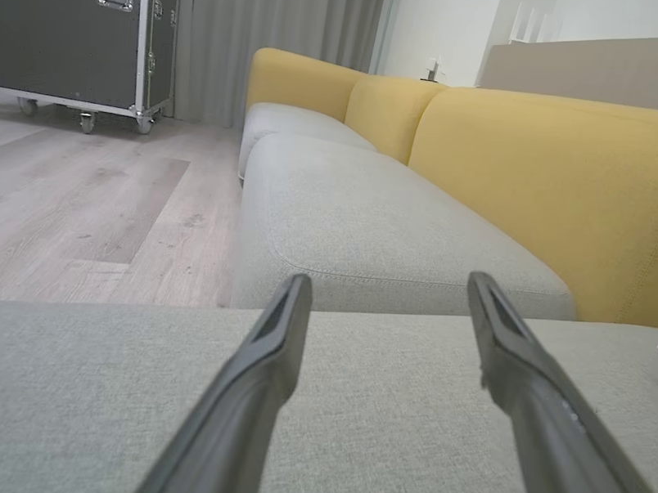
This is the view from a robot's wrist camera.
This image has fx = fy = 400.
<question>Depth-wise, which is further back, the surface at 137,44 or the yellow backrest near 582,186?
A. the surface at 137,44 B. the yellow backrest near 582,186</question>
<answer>A. the surface at 137,44</answer>
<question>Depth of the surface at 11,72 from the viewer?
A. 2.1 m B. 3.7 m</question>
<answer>A. 2.1 m</answer>
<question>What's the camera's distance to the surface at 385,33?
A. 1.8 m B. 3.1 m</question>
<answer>B. 3.1 m</answer>
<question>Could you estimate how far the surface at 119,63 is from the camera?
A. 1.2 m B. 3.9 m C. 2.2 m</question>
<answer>C. 2.2 m</answer>
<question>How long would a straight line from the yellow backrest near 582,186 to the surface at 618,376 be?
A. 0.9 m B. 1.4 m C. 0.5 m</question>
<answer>C. 0.5 m</answer>
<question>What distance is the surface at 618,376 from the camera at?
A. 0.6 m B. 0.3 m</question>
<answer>B. 0.3 m</answer>
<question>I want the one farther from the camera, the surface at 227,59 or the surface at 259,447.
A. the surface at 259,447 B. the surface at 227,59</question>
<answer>B. the surface at 227,59</answer>
